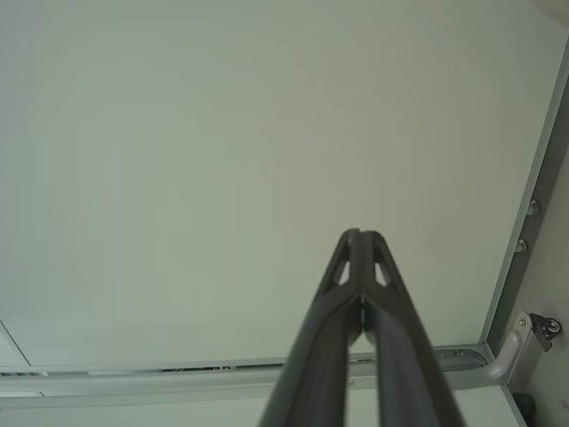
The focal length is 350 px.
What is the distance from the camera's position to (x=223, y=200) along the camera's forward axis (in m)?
0.70

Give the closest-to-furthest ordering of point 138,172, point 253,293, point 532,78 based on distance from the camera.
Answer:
1. point 532,78
2. point 138,172
3. point 253,293

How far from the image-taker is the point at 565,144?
609 mm

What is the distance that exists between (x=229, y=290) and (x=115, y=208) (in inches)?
10.94

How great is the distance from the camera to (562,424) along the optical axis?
62.0 cm

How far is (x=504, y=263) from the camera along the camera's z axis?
728mm

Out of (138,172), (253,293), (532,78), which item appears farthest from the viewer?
(253,293)

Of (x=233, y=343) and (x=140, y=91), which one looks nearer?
(x=140, y=91)

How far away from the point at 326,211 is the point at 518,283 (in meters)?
0.54

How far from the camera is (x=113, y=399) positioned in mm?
827

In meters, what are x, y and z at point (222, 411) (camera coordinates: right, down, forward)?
(-0.129, 0.422, 0.774)

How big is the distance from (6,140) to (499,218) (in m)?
0.93

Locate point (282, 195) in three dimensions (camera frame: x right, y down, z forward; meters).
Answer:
(-0.002, -0.035, 0.688)

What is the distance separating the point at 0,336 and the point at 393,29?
1046 millimetres

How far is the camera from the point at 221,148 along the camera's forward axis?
2.132 feet

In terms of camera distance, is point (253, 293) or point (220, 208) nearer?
point (220, 208)

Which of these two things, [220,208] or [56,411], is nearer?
[220,208]

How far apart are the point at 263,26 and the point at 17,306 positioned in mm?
783

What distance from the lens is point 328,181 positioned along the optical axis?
668mm

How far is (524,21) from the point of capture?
496 mm

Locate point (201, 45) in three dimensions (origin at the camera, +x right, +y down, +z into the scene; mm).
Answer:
(-127, -263, 573)

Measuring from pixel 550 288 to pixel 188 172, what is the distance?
0.78 metres

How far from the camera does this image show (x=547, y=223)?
66.7 cm
